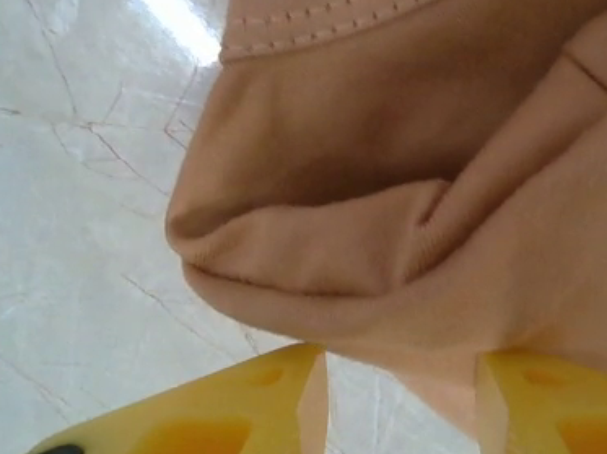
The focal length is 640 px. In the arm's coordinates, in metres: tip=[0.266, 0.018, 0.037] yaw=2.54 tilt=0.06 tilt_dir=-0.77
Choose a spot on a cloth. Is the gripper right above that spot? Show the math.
Cloth: pixel (373, 248)
Going straight down, the gripper lands at: (401, 377)
Gap right in the image ~ -0.004 m
Gap up in the image ~ 0.019 m
Image right, in the arm's axes = (cos(yaw), sin(yaw)) = (cos(2.54), sin(2.54)) = (-0.824, 0.566)
Image up, in the arm's axes = (-sin(yaw), cos(yaw)) = (-0.566, -0.824)
Move = gap right * image right + gap up * image up = -0.004 * (-0.824, 0.566) + 0.019 * (-0.566, -0.824) = (-0.007, -0.018) m
Target = tip + move = (0.266, 0.018) + (-0.007, -0.018) = (0.259, 0.000) m
Length of the move = sqrt((-0.007)**2 + (-0.018)**2) = 0.019 m
Lined up (within 0.02 m)? 0.019 < 0.02, so yes
